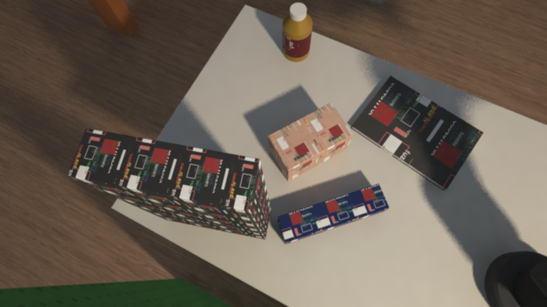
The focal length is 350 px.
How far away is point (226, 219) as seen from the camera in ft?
1.410

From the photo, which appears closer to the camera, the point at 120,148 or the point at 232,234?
the point at 120,148

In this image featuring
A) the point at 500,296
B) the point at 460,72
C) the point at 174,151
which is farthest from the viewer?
the point at 460,72

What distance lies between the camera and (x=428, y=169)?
63.3cm

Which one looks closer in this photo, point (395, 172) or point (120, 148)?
point (120, 148)

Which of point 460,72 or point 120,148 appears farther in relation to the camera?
point 460,72

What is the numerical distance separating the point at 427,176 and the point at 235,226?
368 mm

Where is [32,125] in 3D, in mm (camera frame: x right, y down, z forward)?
(-1107, -127, 1600)

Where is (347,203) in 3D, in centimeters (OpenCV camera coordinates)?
(12.5, 8.4, 59.1)

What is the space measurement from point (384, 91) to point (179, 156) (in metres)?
0.481

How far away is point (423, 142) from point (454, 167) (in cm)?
6.9

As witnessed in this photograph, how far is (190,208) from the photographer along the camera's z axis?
39.6 cm

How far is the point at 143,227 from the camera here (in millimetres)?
1434

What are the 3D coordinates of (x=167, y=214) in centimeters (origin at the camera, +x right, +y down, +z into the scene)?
(-15.6, 8.9, 51.4)

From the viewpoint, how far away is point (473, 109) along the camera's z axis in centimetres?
68.1

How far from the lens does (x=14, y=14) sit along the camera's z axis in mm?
1810

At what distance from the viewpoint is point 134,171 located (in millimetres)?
340

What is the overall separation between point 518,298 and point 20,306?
716 millimetres

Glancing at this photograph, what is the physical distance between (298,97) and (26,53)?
5.511ft

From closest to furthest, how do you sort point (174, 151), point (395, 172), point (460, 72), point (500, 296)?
point (174, 151) → point (500, 296) → point (395, 172) → point (460, 72)

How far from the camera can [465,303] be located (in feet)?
1.870

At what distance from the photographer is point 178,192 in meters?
0.332

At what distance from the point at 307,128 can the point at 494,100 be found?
136.6 centimetres
